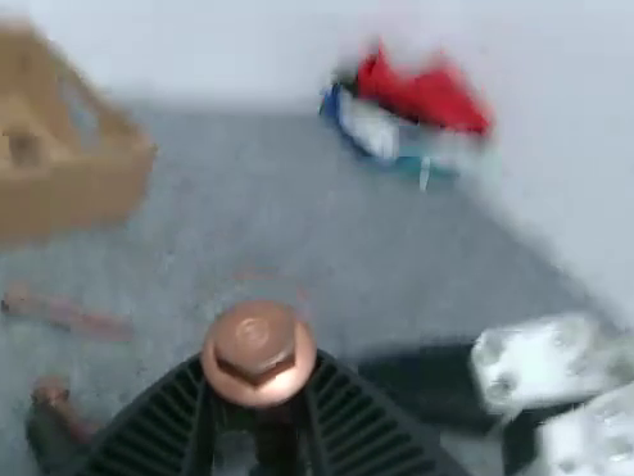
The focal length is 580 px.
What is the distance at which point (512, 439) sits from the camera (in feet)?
0.499

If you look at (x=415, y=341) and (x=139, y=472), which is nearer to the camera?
(x=139, y=472)

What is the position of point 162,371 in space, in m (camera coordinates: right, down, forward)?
(-0.093, 0.081, 0.345)

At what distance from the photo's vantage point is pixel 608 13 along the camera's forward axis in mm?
657

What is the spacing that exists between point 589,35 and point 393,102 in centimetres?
22.6

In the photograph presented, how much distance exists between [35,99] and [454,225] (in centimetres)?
44.7

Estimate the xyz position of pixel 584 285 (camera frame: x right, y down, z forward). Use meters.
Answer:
(0.314, 0.056, 0.694)

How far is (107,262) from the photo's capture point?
0.394 m

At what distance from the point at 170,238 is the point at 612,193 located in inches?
20.14

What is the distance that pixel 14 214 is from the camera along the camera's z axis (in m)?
0.351

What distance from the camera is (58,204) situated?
1.221ft

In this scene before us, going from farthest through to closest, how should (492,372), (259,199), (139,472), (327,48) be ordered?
(327,48)
(259,199)
(492,372)
(139,472)

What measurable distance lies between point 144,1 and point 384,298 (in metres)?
0.347

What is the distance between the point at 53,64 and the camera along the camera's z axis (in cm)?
46.6

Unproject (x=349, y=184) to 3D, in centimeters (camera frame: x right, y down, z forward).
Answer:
(3.5, -5.9, 63.5)

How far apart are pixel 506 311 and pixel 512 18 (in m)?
0.382

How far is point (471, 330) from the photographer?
1.713 ft

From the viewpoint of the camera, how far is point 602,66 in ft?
2.195

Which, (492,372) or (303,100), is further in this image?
(303,100)

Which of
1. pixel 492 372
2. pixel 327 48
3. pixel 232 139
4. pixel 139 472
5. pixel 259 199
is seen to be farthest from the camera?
pixel 327 48

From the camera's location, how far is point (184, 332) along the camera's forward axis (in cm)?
37.6

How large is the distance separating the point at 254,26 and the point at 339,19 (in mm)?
120

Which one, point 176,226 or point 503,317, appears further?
point 503,317
